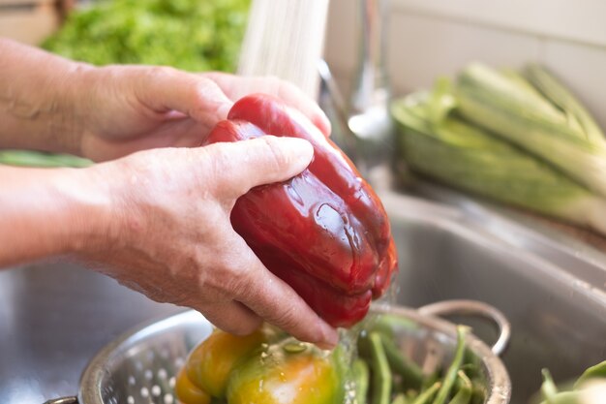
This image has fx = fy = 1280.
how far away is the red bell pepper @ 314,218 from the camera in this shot around 593 mm
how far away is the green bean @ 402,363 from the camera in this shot around 688 mm
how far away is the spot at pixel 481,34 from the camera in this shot around 978 mm
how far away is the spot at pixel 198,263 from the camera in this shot around 565 mm
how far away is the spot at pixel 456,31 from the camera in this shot around 1006 mm
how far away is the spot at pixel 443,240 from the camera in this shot around 826 mm
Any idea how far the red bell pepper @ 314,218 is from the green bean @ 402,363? around 133 mm
